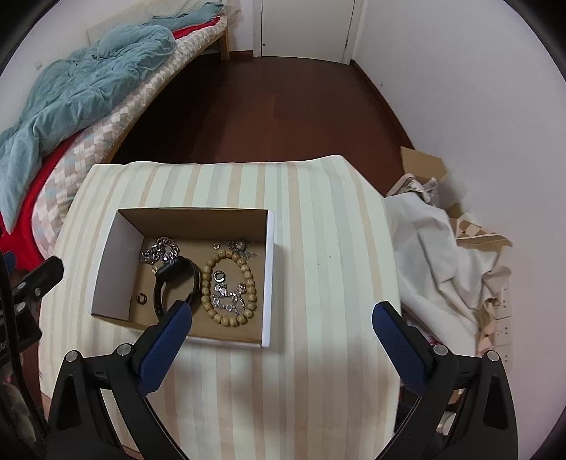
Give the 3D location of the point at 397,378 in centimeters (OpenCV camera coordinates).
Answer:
(13.8, 16.6, 19.6)

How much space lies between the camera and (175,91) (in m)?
1.194

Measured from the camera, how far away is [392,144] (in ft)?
3.416

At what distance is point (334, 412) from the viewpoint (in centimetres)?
18.0

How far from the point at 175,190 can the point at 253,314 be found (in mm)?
207

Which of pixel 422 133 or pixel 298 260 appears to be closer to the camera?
pixel 298 260

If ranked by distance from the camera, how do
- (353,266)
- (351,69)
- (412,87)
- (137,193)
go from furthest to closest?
(351,69), (412,87), (137,193), (353,266)

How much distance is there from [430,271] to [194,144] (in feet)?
3.613

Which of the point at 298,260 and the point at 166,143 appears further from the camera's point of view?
the point at 166,143

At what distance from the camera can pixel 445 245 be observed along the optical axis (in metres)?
0.475

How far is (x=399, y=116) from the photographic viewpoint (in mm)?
1012

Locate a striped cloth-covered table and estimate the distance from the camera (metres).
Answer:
(318, 248), 0.261 metres

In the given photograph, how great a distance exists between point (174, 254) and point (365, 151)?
3.422ft

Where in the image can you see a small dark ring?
(142,298)

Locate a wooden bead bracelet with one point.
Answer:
(248, 280)

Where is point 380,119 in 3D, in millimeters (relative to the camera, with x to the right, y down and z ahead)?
(641, -782, 1147)

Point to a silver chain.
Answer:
(161,249)

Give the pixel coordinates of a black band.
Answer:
(173, 280)

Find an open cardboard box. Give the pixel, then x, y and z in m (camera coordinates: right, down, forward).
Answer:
(117, 262), at (-0.184, 0.025, 0.192)

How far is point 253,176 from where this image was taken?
0.302 meters

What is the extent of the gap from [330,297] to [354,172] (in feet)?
0.654

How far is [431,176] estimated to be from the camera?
0.657 meters

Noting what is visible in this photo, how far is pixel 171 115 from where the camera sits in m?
1.044
